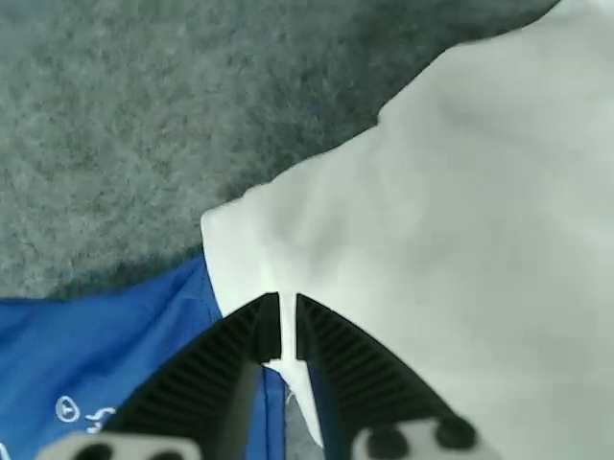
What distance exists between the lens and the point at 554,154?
6.70 inches

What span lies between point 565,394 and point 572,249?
0.201ft

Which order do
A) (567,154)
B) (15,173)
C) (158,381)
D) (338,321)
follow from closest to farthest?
(158,381)
(338,321)
(567,154)
(15,173)

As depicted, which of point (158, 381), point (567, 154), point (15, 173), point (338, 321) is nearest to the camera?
point (158, 381)

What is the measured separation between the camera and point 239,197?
18.4 cm

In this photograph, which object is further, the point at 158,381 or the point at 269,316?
the point at 269,316

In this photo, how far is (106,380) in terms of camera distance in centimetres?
18.7

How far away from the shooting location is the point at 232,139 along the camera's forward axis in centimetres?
18.2

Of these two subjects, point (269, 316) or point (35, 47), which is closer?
point (269, 316)

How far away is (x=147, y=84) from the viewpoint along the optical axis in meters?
0.183

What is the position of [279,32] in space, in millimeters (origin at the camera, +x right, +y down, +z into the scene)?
(-11, -81, 176)

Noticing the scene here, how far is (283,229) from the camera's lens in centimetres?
17.8

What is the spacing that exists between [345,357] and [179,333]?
97mm

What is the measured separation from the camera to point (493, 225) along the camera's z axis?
0.574 ft

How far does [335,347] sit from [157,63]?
14.2cm

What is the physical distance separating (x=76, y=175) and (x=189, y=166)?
0.050 metres

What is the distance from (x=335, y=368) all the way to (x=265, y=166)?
10.5 cm

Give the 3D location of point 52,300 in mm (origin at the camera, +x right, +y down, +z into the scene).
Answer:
(-115, 31, 198)

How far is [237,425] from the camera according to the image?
9.3 centimetres

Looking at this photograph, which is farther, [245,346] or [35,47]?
[35,47]

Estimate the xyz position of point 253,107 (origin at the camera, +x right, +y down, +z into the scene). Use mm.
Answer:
(-22, -51, 180)

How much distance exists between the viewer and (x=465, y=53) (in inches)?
6.69

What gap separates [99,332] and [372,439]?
15.0 centimetres
